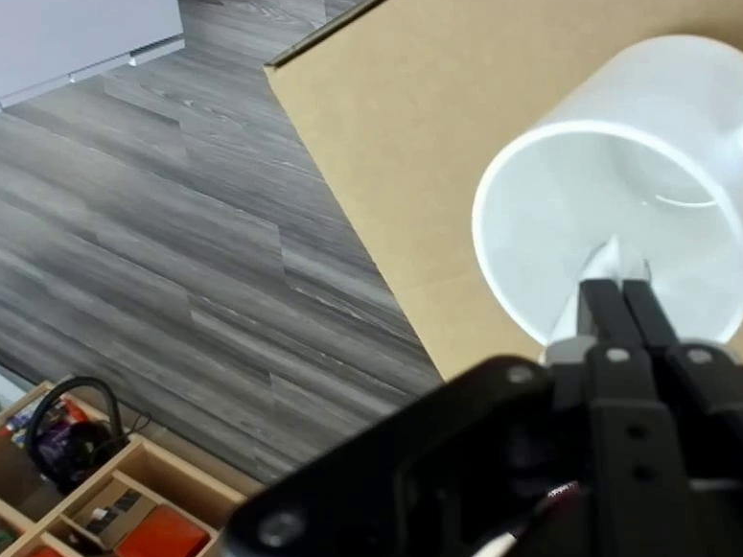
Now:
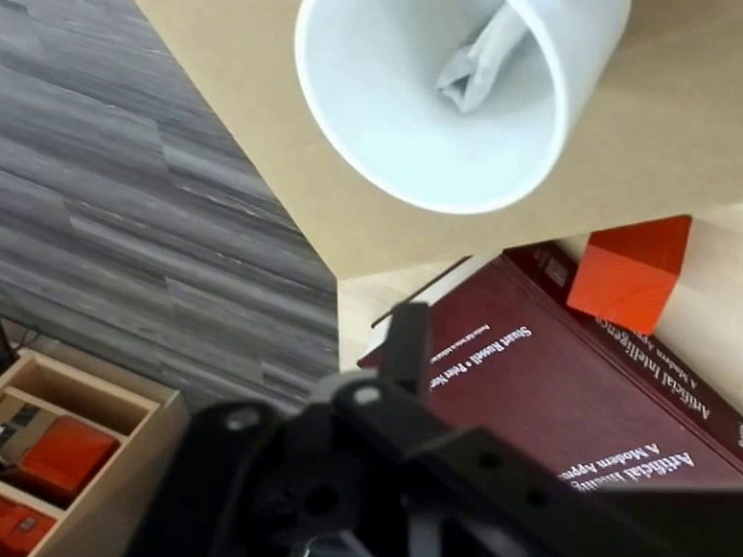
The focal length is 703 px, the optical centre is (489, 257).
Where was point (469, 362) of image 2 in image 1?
hidden
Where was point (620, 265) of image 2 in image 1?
out of view
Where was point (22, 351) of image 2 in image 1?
[132, 436]
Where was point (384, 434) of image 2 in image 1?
on the gripper
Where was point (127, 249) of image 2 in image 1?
[239, 344]
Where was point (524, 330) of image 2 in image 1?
hidden
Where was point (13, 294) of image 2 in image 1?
[132, 380]
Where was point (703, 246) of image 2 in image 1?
out of view
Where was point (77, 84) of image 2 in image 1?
[213, 191]
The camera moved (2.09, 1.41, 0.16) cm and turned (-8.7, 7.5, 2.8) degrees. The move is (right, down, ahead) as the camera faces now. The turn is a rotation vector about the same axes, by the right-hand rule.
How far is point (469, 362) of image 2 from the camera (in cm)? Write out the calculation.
In image 1: hidden, so can't triangulate
Depth by eye ~ 49.3 cm
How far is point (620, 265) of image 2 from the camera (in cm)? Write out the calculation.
In image 1: out of view, so can't triangulate
Depth by eye ~ 36.9 cm
